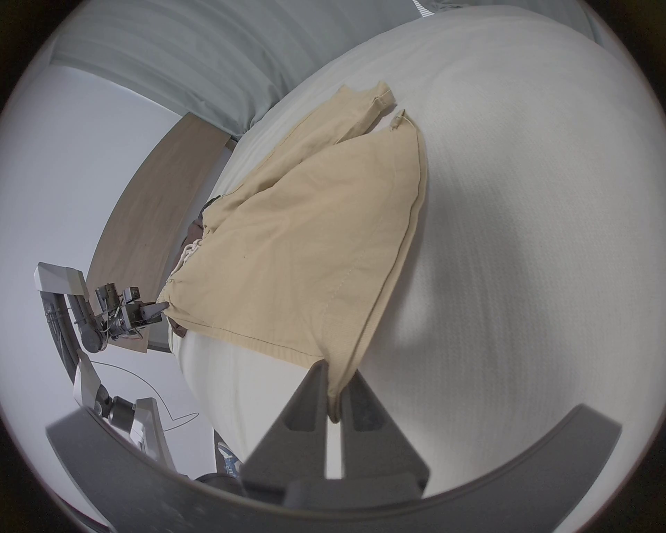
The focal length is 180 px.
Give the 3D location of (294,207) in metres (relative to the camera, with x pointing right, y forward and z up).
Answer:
(-0.040, 0.184, 0.063)

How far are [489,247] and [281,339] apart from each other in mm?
169

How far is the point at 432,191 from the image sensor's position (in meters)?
0.110

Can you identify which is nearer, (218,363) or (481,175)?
(481,175)

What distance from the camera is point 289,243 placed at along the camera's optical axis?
0.176m

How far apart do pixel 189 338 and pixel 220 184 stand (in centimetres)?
75.1

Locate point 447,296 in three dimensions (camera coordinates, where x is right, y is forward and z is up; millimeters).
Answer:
(65, 90, -16)

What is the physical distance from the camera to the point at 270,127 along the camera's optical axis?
557 millimetres

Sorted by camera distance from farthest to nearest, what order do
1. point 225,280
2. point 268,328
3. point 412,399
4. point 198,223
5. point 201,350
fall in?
point 198,223, point 201,350, point 225,280, point 268,328, point 412,399

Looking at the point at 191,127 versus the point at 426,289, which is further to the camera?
the point at 191,127

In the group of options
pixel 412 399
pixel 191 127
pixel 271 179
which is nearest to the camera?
pixel 412 399

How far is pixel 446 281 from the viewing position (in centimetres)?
9.3

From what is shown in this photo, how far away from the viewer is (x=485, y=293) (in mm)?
77

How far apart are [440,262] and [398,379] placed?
0.243 feet

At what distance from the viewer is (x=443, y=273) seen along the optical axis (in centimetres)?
9.5

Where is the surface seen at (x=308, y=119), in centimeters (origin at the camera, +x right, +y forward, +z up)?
(-4.7, 29.6, 29.6)

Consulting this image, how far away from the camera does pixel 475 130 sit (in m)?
0.096

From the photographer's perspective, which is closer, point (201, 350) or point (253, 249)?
point (253, 249)

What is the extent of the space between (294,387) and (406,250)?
5.58 inches

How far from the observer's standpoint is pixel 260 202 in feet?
0.674

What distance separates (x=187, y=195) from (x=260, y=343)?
113.9 cm

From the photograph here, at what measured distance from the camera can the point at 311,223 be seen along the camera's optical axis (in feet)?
0.536

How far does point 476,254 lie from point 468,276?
0.044ft
